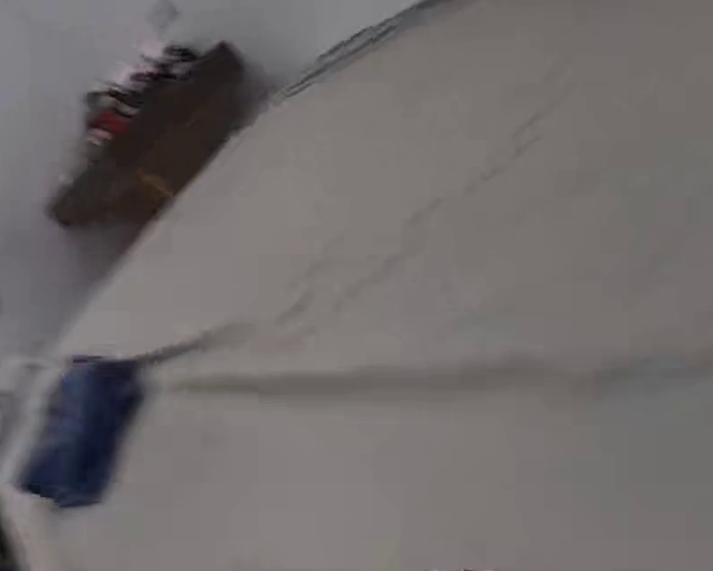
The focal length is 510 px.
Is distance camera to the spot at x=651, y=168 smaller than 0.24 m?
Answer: No.
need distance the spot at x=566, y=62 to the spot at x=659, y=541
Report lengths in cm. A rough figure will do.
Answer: 58
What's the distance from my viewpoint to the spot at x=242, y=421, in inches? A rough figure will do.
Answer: 17
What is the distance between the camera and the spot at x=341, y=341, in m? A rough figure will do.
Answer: 0.41
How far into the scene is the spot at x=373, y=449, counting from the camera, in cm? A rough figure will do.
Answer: 32
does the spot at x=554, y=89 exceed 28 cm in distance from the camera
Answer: Yes.
